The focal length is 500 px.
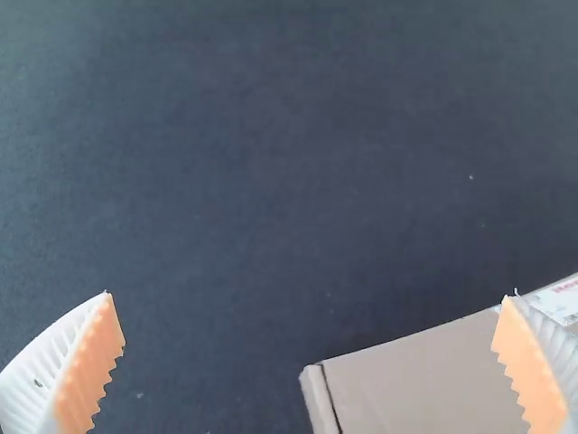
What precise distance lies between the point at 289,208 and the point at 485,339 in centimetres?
17.5

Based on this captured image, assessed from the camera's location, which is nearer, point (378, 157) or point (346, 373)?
point (346, 373)

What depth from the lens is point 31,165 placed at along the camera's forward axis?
35.5 cm

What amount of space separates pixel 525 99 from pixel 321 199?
23.1 cm

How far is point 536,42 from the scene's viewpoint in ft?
1.523

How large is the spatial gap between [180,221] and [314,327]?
12.1 centimetres

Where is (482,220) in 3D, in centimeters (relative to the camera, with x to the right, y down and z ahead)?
(13.3, -0.4, 36.9)

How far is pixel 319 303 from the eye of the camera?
1.094ft

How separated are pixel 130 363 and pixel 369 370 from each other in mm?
169

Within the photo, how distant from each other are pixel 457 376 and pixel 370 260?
13.2 centimetres

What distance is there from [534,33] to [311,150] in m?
0.313

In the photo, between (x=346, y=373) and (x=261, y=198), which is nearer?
(x=346, y=373)

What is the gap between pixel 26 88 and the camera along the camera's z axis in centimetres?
38.6

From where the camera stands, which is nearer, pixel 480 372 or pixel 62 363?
pixel 62 363

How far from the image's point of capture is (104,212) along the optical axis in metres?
0.345

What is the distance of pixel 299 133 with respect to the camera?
38.5 centimetres

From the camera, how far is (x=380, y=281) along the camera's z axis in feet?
1.125

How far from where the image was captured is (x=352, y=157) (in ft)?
1.248

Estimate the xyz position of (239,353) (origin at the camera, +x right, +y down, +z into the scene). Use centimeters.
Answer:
(-4.7, 8.4, 31.5)

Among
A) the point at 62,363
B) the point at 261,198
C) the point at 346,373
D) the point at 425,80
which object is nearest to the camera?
the point at 62,363

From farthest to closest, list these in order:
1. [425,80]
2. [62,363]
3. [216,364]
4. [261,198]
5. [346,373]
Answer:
[425,80], [261,198], [216,364], [346,373], [62,363]

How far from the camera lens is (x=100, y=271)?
1.074ft

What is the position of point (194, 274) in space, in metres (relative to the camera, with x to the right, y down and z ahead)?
(-0.080, 0.033, 0.334)
